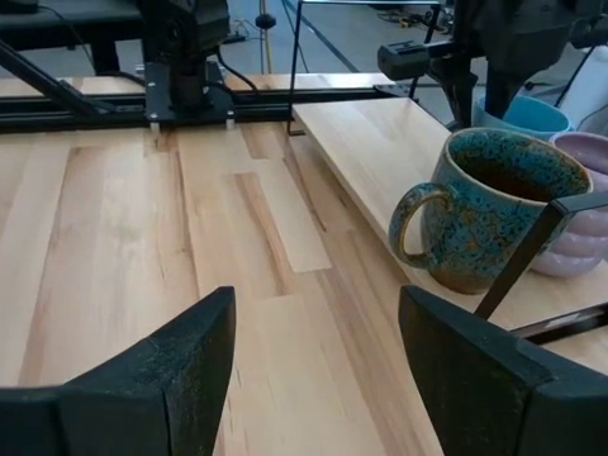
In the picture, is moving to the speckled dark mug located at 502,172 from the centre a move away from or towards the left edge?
away from
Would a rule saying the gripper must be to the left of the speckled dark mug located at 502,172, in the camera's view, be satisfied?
yes
